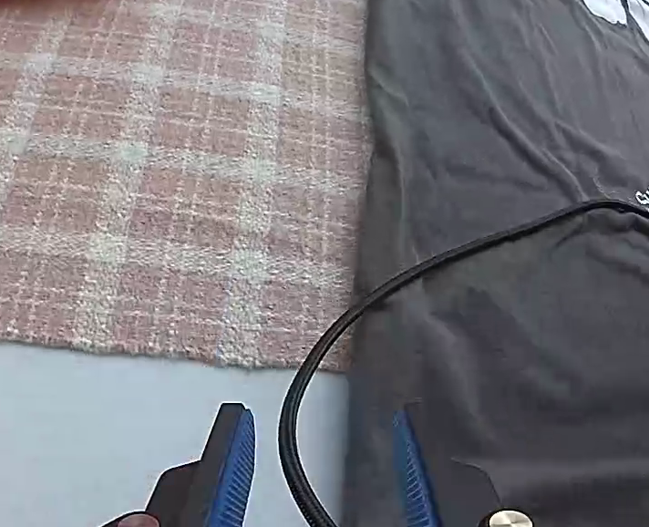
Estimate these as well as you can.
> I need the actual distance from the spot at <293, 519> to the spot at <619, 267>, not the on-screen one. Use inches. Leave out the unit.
7
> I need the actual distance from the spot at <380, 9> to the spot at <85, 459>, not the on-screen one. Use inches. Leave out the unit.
9
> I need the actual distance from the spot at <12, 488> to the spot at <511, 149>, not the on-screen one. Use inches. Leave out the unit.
9
